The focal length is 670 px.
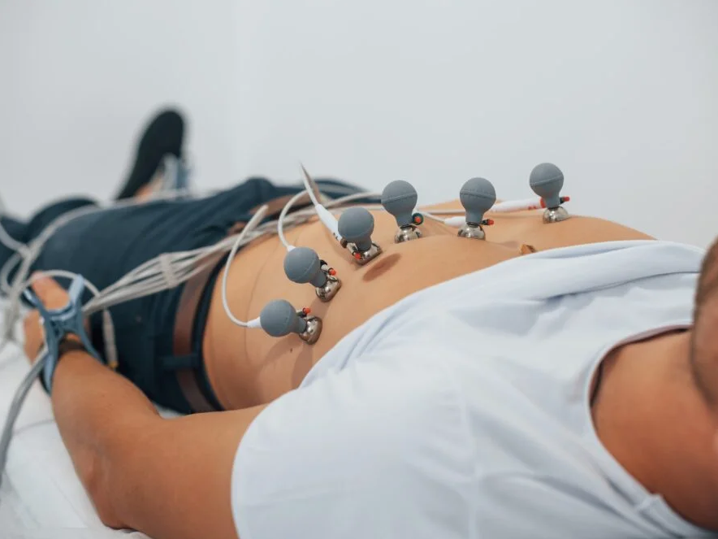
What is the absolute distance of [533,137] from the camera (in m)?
1.00

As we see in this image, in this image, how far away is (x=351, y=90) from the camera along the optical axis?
1.37 m

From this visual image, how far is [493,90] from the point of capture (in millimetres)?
1087

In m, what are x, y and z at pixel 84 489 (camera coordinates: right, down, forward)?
(-0.30, 0.24, 0.72)

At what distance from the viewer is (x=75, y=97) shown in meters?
1.73

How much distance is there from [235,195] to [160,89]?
107cm

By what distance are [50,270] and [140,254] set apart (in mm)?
197

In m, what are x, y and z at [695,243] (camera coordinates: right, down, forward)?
(0.42, -0.03, 0.83)

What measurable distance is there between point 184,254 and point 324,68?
759 millimetres

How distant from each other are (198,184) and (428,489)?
4.83 ft

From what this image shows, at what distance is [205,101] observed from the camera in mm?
1838

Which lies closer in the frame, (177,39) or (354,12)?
(354,12)

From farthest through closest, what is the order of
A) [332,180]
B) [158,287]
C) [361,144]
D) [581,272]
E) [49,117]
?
[49,117]
[361,144]
[332,180]
[158,287]
[581,272]

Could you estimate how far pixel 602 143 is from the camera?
95cm

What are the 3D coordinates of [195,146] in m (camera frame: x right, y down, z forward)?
(-0.45, -0.34, 1.84)

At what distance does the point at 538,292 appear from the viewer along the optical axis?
57cm

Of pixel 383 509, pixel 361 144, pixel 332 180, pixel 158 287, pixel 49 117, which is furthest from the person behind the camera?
pixel 49 117

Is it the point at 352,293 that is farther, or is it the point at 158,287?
the point at 158,287

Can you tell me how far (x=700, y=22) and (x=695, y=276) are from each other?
469 mm

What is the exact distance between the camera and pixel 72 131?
1750mm

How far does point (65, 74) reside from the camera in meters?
1.72

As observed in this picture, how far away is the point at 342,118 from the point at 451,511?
1030 millimetres
